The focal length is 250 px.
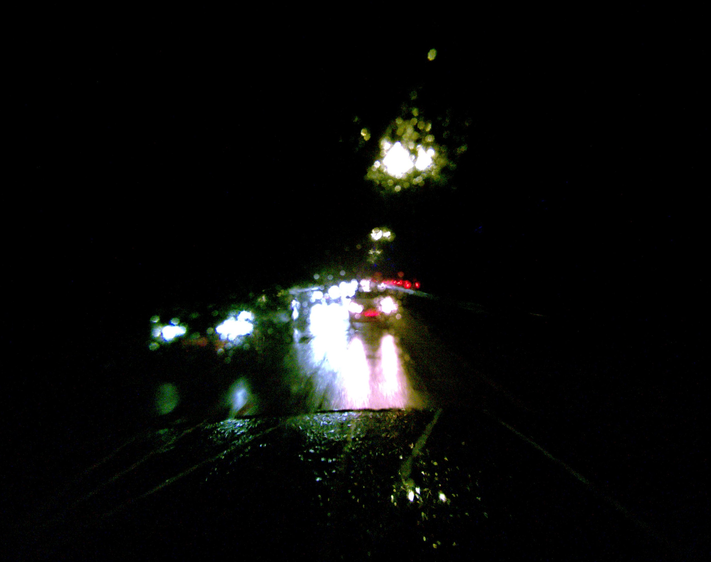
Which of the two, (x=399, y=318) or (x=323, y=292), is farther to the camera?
(x=323, y=292)

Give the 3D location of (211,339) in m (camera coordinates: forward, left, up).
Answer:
(5.21, 3.03, -1.15)

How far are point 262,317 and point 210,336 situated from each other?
1336mm

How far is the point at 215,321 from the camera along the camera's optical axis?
4989 millimetres

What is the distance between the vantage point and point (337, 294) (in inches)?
785

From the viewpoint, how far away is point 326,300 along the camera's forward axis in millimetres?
19600

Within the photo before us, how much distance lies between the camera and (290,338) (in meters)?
7.86

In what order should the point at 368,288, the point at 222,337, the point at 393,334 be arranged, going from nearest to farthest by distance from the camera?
the point at 222,337 < the point at 393,334 < the point at 368,288

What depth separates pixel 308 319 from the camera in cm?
1136

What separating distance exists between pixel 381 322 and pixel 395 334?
50.1 inches

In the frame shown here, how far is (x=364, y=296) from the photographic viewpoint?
27.7 feet

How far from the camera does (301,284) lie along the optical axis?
2264 inches

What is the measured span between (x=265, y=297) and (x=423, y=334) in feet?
15.5

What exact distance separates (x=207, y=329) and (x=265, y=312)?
5.24ft

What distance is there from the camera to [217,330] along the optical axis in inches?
194

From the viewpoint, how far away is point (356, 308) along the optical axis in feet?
29.9

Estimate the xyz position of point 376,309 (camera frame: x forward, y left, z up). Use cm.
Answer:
(895, -69, -91)

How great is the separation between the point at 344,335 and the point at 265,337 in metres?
2.59

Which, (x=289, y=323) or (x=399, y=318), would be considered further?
(x=399, y=318)

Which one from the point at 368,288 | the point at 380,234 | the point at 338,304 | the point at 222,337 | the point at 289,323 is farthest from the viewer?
the point at 380,234

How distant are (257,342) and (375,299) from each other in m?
4.39

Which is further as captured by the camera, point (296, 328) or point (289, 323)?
point (296, 328)

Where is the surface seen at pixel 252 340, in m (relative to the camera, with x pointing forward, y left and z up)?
(5.61, 2.34, -1.27)
